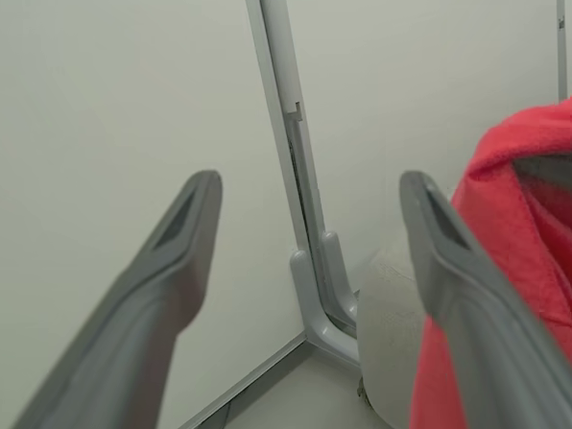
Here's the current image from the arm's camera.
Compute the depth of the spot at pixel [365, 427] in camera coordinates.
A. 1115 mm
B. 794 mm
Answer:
B
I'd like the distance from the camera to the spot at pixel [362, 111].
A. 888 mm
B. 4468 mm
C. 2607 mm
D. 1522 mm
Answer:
A
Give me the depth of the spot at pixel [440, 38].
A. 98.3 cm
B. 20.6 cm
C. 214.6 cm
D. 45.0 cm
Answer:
A
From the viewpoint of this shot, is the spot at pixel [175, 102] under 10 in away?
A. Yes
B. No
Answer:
B
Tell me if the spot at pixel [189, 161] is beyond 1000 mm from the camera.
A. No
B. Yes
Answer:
A
